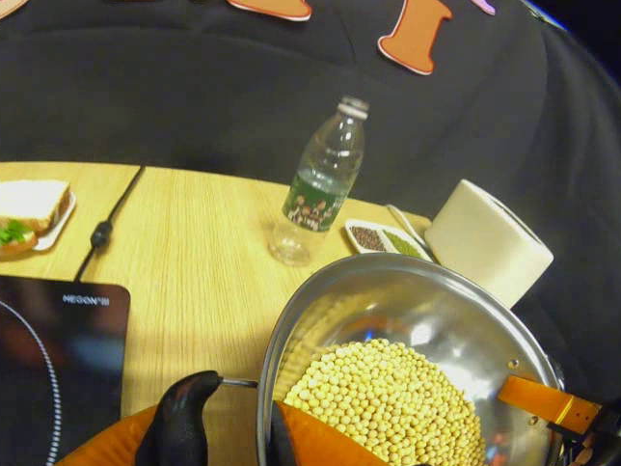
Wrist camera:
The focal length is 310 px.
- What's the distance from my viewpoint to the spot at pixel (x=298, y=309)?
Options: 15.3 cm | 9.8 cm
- 15.3 cm
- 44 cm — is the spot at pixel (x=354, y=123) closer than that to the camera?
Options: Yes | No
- Yes
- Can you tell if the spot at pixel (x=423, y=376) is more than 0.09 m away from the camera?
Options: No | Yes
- Yes
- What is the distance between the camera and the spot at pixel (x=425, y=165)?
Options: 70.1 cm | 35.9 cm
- 70.1 cm
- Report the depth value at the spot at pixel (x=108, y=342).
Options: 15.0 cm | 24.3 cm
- 15.0 cm
